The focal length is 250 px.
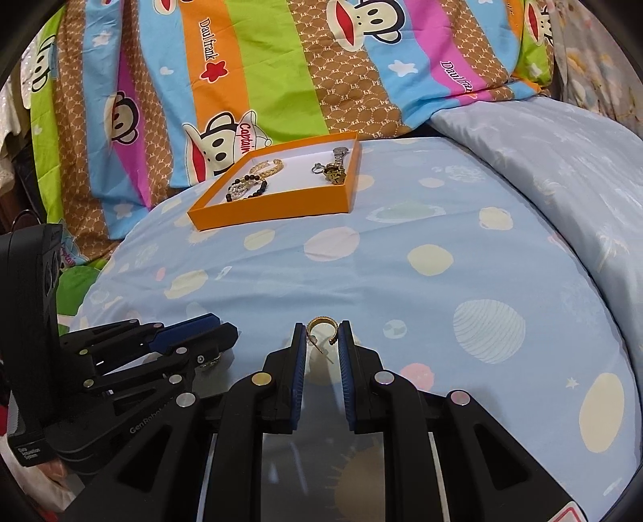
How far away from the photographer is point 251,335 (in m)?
0.168

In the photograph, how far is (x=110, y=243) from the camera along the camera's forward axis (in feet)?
1.680

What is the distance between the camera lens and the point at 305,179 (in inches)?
13.07

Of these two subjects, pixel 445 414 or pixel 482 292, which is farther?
pixel 482 292

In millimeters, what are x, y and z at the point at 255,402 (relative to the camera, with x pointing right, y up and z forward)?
(-21, -42, 68)

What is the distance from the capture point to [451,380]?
0.368 feet

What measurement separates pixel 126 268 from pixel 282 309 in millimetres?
306

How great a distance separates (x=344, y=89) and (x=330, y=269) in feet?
1.435

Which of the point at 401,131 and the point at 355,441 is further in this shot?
the point at 401,131

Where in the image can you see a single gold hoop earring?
(322, 327)

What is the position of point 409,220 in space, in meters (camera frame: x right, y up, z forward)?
(0.078, 0.046, 0.214)

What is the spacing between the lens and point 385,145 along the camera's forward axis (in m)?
0.360

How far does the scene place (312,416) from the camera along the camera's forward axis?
0.391 ft

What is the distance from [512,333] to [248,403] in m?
0.148

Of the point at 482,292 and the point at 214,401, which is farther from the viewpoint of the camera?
the point at 482,292

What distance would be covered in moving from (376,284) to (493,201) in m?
0.162

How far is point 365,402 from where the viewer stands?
71 millimetres

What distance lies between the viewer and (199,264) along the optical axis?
0.812 feet
